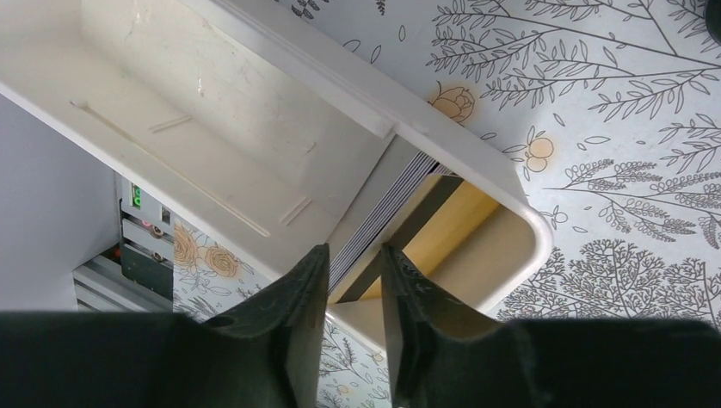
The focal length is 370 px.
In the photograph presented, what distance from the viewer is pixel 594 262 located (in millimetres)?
181

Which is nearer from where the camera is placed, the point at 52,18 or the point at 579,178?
the point at 579,178

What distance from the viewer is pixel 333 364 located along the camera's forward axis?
0.283 meters

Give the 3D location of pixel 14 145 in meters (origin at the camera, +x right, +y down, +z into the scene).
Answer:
(-0.235, -0.040, 0.250)

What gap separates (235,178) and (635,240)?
7.83 inches

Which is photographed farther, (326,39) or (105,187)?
(105,187)

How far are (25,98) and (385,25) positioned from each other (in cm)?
16.9

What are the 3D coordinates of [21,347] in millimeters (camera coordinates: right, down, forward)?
(-29, 12, 31)

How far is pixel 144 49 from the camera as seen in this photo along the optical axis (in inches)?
8.07

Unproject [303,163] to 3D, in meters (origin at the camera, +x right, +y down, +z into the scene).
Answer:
(-0.031, -0.022, 0.204)

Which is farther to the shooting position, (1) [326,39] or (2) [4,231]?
(2) [4,231]

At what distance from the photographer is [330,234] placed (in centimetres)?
19.9

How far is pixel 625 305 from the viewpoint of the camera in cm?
18.6

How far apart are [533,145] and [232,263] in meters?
0.212

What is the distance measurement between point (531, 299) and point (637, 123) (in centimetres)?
10.2

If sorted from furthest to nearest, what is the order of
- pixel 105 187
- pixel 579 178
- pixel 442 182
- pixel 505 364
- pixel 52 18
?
pixel 105 187 → pixel 52 18 → pixel 579 178 → pixel 442 182 → pixel 505 364

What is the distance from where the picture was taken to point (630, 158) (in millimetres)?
156

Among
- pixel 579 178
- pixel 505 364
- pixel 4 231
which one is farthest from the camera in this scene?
pixel 4 231

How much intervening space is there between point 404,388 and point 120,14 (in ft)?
0.772

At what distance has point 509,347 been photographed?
1.29 inches

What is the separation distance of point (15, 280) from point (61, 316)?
37.6 centimetres

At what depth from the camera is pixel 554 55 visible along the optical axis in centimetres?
14.9

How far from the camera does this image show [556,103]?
157mm
